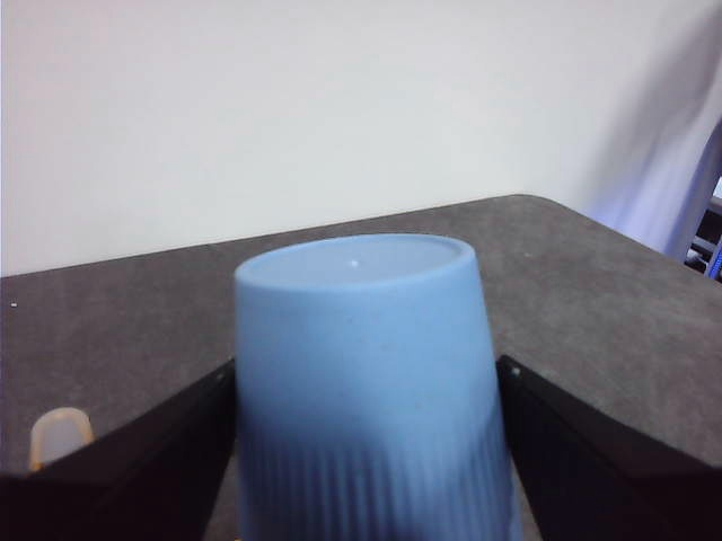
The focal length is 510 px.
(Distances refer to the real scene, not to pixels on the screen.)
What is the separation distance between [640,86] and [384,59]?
1.715 ft

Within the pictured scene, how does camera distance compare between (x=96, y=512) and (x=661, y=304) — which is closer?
(x=96, y=512)

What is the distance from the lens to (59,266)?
542 mm

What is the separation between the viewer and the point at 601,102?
2.796 ft

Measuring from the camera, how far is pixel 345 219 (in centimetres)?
70.3

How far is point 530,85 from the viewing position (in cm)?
75.8

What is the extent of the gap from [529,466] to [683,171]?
3.909ft

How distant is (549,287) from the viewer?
62.7cm

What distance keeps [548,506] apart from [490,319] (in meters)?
0.46

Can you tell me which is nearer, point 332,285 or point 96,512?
point 96,512

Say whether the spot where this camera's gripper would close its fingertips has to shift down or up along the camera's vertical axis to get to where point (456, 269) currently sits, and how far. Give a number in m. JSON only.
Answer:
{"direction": "up", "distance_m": 0.027}

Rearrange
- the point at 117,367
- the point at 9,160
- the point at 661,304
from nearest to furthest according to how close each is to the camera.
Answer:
the point at 117,367 < the point at 9,160 < the point at 661,304

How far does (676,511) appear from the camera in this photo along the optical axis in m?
0.07

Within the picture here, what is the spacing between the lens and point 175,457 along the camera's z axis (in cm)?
9.5

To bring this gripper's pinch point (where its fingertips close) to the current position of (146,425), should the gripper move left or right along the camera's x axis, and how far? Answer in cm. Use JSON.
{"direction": "left", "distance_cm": 4.1}

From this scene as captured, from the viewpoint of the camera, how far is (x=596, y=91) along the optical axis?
0.83 metres

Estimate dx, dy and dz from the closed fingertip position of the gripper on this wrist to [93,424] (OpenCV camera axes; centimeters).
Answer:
(-20.4, 8.7, 24.9)

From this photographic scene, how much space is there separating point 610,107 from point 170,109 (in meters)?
0.71

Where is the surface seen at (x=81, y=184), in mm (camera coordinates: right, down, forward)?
(-286, -86, 512)

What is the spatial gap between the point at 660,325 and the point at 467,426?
561mm

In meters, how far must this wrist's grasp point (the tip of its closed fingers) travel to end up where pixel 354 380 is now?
0.04

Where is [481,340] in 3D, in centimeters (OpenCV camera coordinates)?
(2.5, 1.5, 11.3)

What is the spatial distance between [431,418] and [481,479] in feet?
0.06

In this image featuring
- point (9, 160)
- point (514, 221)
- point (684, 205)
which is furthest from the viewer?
point (684, 205)

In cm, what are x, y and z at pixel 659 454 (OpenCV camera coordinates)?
(4.7, 3.0, 8.4)

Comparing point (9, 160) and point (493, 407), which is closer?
point (493, 407)

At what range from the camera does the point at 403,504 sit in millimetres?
97
